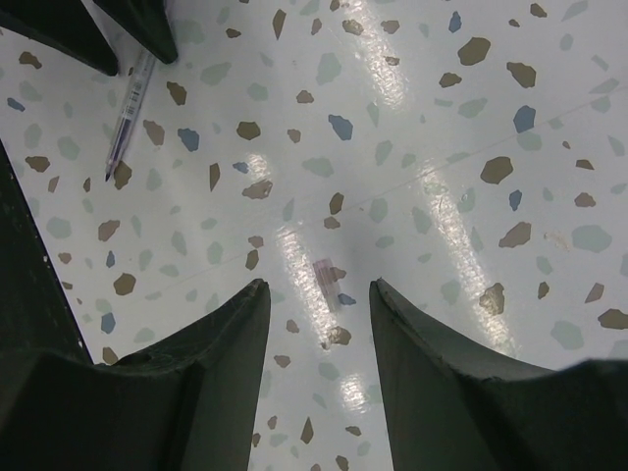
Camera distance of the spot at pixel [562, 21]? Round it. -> ~0.22 m
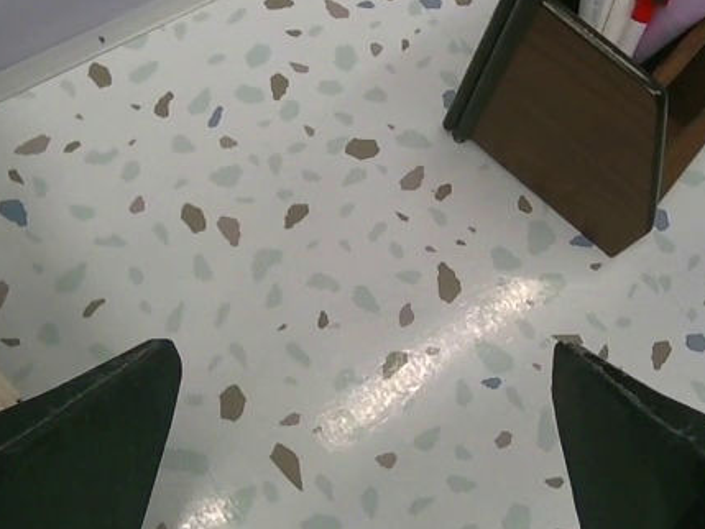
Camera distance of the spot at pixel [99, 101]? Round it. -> ~0.41 m
